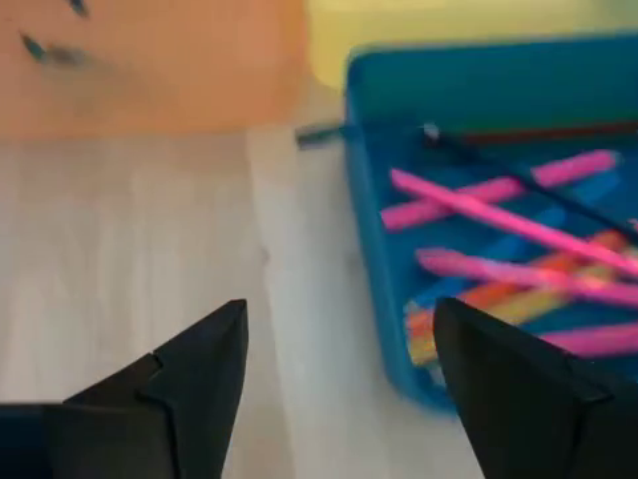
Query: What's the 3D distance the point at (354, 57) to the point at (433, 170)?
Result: 9.1cm
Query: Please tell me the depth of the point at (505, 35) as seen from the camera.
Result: 27.7cm
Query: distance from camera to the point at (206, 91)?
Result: 29.4cm
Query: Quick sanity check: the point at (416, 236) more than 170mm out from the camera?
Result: Yes
